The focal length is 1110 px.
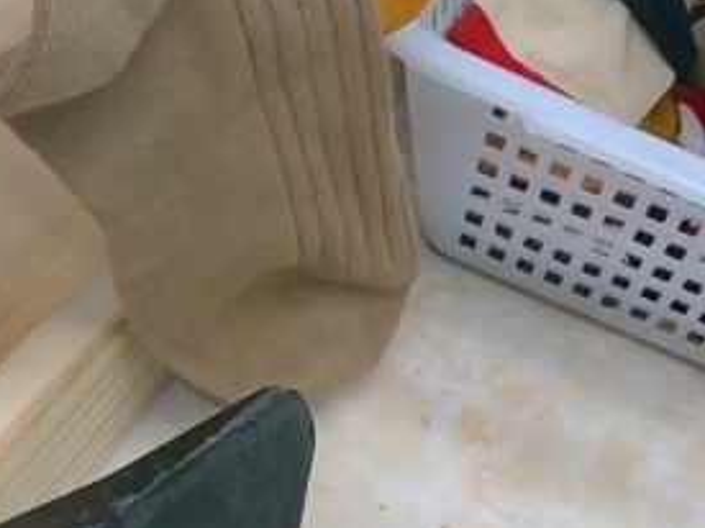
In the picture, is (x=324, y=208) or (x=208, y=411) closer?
(x=324, y=208)

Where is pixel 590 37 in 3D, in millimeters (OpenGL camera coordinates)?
(85, 81, -389)

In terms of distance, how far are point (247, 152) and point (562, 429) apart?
0.503 feet

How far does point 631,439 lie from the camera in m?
0.352

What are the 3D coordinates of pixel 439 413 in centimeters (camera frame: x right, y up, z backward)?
(2.8, -4.7, -34.9)

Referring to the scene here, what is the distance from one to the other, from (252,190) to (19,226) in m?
0.133

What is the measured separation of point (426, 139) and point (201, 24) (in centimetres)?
12.6

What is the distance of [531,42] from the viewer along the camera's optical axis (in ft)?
1.272

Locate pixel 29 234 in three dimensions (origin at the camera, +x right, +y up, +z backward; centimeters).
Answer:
(-9.4, 0.9, -36.9)

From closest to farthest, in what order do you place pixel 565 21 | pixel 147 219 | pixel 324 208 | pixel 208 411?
1. pixel 147 219
2. pixel 324 208
3. pixel 208 411
4. pixel 565 21

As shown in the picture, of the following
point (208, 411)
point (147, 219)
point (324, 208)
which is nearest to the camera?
point (147, 219)

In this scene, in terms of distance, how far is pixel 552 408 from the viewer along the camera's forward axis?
0.357 metres

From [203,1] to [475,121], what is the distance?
0.118 m

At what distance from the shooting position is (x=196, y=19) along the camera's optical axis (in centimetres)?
22.3

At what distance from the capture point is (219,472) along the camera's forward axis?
124 millimetres

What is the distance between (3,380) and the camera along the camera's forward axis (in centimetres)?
27.1

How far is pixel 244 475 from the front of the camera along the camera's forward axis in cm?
13.1

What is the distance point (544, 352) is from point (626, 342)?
1.24 inches

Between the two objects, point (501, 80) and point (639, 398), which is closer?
point (501, 80)

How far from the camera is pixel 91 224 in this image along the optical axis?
37.6 cm

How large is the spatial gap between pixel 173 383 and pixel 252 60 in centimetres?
13.3

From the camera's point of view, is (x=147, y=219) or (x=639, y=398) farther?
(x=639, y=398)

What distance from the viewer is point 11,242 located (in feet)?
1.199
